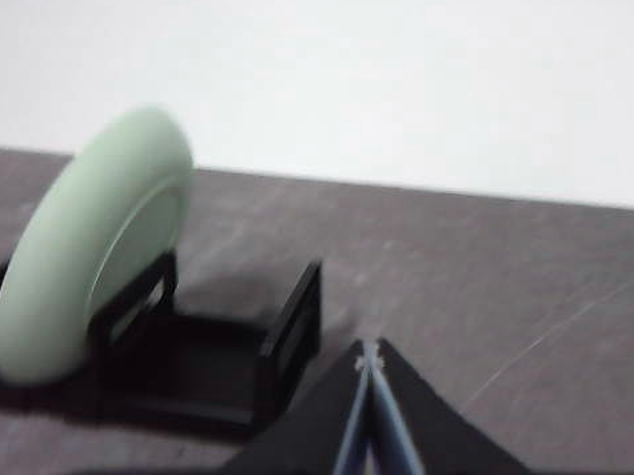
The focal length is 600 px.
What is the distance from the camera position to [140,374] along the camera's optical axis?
437 mm

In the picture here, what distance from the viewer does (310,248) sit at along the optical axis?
25.17 inches

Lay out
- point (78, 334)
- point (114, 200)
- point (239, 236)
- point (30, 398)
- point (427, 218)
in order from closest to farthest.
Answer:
point (114, 200), point (78, 334), point (30, 398), point (239, 236), point (427, 218)

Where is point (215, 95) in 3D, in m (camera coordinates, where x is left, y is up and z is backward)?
(0.137, 0.194, -0.836)

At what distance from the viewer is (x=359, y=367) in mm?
111

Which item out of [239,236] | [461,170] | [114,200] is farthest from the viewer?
[461,170]

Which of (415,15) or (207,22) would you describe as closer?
(415,15)

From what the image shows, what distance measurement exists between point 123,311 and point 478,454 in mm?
354

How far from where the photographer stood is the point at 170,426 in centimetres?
39.0

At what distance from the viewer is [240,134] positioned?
849mm

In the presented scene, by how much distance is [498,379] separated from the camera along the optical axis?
0.44m

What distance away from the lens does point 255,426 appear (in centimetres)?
37.2

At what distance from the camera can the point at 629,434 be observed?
38.6 centimetres

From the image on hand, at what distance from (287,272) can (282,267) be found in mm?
14

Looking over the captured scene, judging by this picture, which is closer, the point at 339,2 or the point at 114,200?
the point at 114,200

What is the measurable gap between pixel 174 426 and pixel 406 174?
0.52 metres

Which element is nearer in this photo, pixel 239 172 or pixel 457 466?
pixel 457 466

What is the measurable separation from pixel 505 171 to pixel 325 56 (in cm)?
28.1

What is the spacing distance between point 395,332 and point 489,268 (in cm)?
15.8

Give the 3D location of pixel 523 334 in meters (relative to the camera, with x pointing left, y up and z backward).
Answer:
(-0.174, -0.082, -0.493)

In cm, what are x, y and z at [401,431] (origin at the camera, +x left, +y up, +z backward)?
(-1.3, -2.9, -8.9)

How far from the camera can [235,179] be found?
2.708ft

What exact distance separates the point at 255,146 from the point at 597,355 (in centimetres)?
54.2
